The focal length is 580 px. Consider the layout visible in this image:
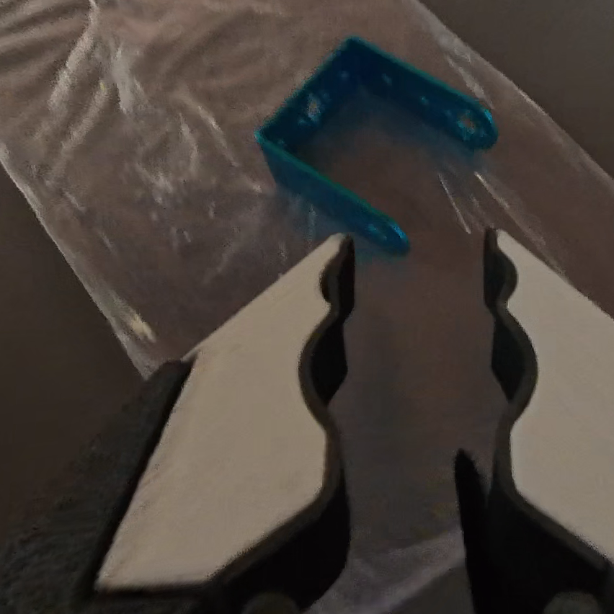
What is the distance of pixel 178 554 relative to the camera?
70 mm

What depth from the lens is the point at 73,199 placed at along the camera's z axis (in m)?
0.24

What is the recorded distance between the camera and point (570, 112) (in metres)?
0.21

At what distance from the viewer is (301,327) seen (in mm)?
102
